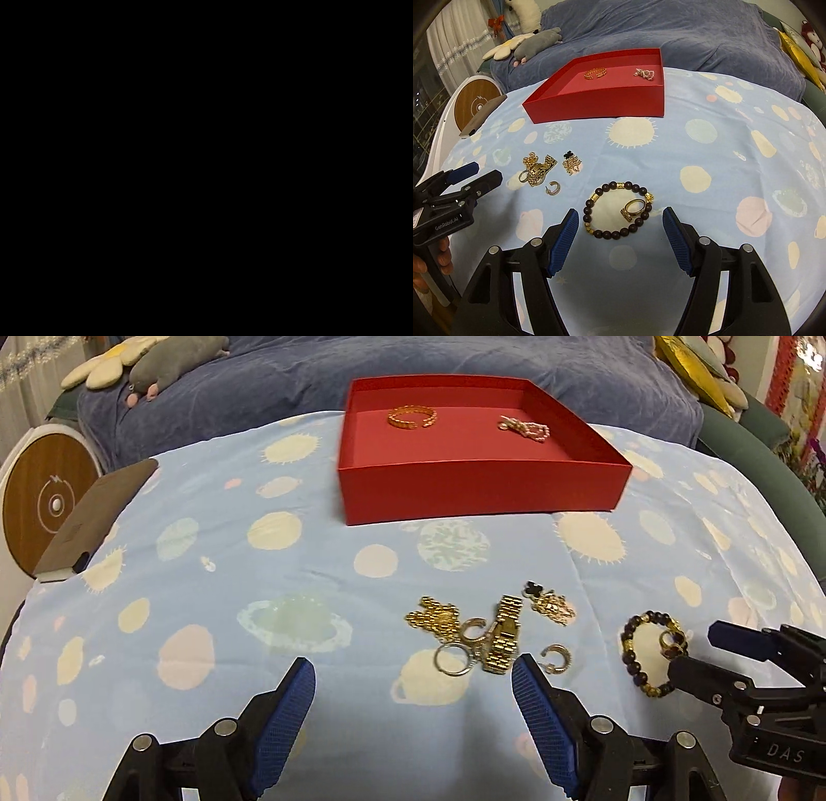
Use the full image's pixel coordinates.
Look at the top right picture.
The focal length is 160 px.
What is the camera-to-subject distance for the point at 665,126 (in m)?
0.203

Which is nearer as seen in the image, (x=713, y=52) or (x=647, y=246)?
(x=647, y=246)

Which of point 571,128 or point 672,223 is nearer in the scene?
point 672,223

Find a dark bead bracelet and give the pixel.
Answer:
(616, 211)

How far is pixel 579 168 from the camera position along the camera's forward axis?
185mm

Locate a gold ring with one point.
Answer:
(634, 207)

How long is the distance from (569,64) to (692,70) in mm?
583

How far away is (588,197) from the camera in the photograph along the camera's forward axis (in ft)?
0.525

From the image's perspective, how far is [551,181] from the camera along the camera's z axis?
180mm

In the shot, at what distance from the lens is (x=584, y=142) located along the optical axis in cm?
20.9

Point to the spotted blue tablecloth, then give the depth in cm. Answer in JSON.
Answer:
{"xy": [709, 144], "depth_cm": 17.4}

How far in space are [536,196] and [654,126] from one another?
0.578 ft

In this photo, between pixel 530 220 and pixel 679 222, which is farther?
pixel 530 220

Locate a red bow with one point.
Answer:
(496,21)

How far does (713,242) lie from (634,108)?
0.189 meters

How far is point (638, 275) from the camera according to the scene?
0.356ft

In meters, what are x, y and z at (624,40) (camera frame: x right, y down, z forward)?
(0.023, -0.657, 0.629)

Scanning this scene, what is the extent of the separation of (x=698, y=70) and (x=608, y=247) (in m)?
0.813

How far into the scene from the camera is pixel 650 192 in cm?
15.2

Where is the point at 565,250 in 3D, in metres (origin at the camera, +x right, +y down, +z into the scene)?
(-0.034, 0.051, 0.085)

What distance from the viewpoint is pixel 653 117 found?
0.215 m
